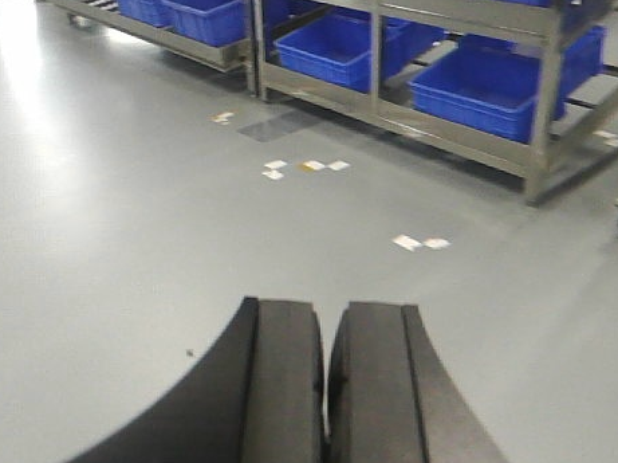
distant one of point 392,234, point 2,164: point 2,164
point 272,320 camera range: 0.1 metres
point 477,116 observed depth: 2.1 metres
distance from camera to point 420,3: 2.1 metres
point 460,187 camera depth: 2.1 metres
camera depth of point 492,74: 2.3 metres
